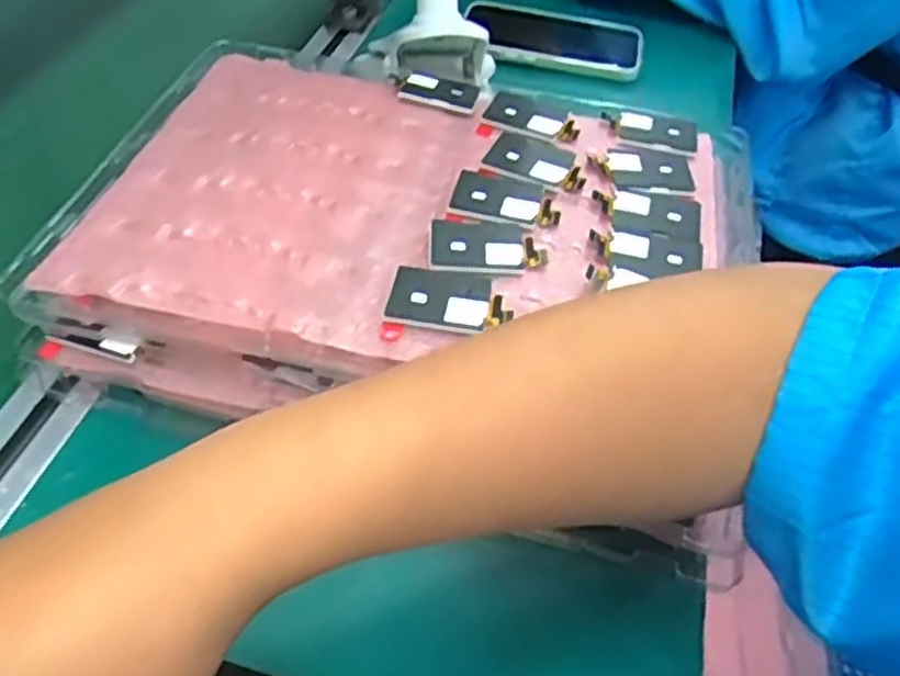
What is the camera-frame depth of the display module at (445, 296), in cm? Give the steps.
Edges: (390, 291), (493, 307)
Actual size across the line of sight ≈ 4.8 cm
Size in the image = √((493 − 390)² + (307 − 291)²) = 104 px
Focal length ≈ 790 px
Distance = focal length × actual size / size in the image = 790 × 4.8 / 104 = 36.5 cm
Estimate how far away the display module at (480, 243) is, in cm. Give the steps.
Edges: (429, 245), (546, 252)
Actual size across the line of sight ≈ 5.8 cm
Size in the image = √((546 − 429)² + (252 − 245)²) = 117 px
Distance = focal length × actual size / size in the image = 790 × 5.8 / 117 = 39.2 cm
